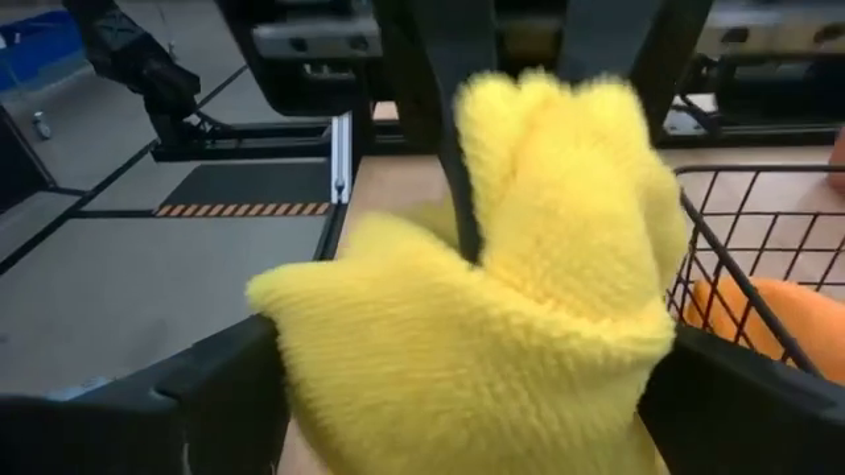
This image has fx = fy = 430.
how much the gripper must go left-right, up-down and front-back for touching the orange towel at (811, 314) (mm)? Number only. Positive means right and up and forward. [+176, -51, +84]
